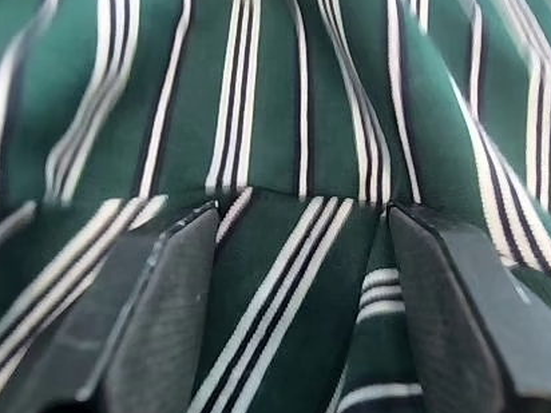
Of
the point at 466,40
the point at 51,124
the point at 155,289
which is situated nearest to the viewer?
the point at 155,289

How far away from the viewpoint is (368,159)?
0.100m

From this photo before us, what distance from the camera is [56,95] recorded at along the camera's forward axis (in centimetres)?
9.0

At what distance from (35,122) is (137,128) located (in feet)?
0.066

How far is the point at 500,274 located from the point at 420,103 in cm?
4.7

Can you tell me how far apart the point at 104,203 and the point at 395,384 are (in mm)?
71

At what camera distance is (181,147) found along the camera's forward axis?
0.099m

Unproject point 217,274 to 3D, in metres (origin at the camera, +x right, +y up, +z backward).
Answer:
(-0.013, -0.015, -0.090)

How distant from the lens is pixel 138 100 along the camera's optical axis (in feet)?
0.323

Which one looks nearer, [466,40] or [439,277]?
[439,277]

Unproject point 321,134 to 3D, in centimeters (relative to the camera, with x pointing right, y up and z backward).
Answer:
(1.2, 1.9, -10.3)

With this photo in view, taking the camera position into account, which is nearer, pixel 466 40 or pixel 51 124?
pixel 51 124

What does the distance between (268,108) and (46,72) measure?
5.0 cm

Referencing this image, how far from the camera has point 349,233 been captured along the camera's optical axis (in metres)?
0.095

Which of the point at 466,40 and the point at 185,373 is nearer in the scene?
the point at 185,373

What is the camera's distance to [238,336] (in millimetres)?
87

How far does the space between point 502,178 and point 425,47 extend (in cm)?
3.6

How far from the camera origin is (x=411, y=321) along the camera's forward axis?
7.6 cm

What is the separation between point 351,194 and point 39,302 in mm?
70

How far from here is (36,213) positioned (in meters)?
0.085

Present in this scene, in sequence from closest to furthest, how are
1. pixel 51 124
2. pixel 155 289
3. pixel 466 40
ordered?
1. pixel 155 289
2. pixel 51 124
3. pixel 466 40

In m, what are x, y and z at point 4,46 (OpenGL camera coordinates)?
(-0.059, 0.035, -0.091)

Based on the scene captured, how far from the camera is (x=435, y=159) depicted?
0.091 meters
